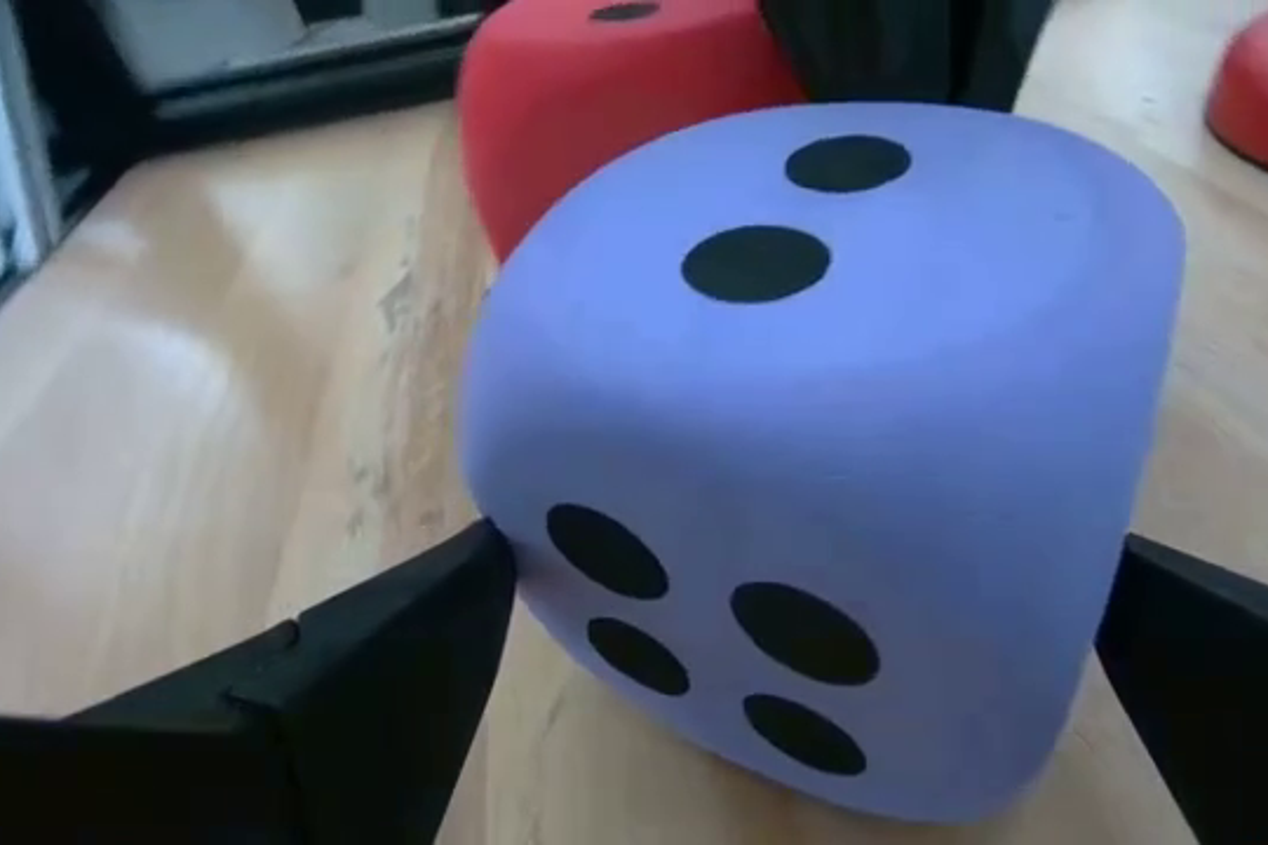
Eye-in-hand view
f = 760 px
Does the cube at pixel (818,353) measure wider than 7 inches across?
No.
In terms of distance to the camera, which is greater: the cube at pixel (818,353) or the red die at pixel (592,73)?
red die
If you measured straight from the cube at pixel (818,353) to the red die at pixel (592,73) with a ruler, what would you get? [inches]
3.3
